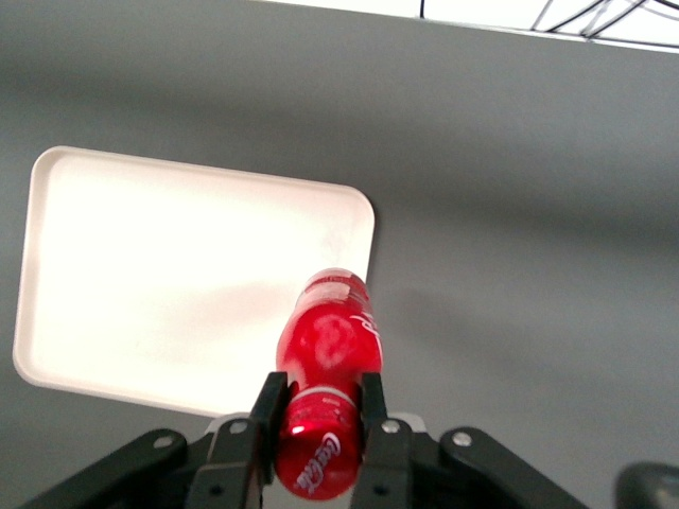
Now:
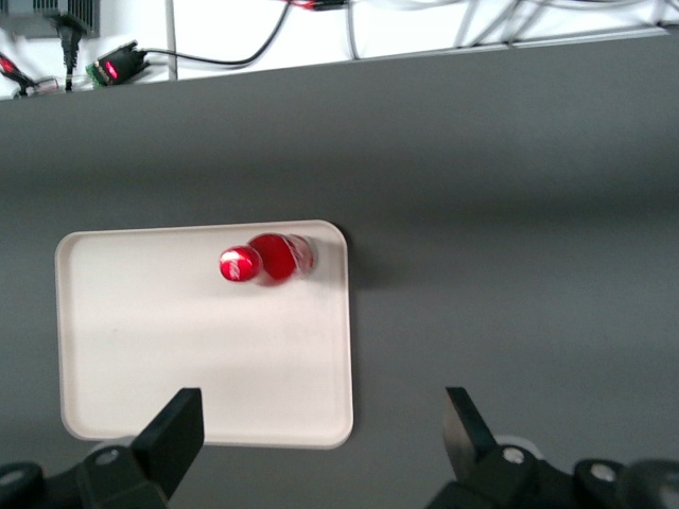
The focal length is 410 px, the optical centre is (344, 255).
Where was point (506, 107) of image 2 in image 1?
[570, 107]
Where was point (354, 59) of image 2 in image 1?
[421, 17]
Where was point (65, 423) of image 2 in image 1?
[15, 361]
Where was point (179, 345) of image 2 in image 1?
[164, 296]
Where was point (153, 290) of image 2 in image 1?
[143, 229]
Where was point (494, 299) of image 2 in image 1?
[516, 306]
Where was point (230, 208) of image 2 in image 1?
[250, 154]
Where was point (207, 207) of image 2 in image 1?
[223, 148]
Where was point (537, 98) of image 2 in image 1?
[604, 103]
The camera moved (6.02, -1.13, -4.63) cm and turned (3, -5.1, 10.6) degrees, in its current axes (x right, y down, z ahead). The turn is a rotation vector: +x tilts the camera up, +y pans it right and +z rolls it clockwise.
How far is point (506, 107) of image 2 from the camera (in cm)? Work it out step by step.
In image 1: (570, 107)
Lens distortion: small
Without the rotation = (570, 107) rotated by (-3, 5.1, -10.6) degrees = (584, 80)
Shift in x = 584 − 506 = 78 px
Pixels from centre = 584 − 344 = 240 px
Depth = (focal length × move right − pixels from centre × move ahead) / shift = (410 × 6.02 − 240 × (-4.63)) / 78 = (2468.2 − (-1111.2)) / 78 = 3579.4 / 78 = 45.9 cm
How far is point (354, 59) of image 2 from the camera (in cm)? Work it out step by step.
In image 1: (421, 17)
Lens distortion: small
Without the rotation = (421, 17) rotated by (-3, 5.1, -10.6) degrees = (413, 28)
Shift in x = 413 − 354 = 59 px
Pixels from centre = 413 − 344 = 69 px
Depth = (focal length × move right − pixels from centre × move ahead) / shift = (410 × 6.02 − 69 × (-4.63)) / 59 = (2468.2 − (-319.47)) / 59 = 2787.67 / 59 = 47.2 cm
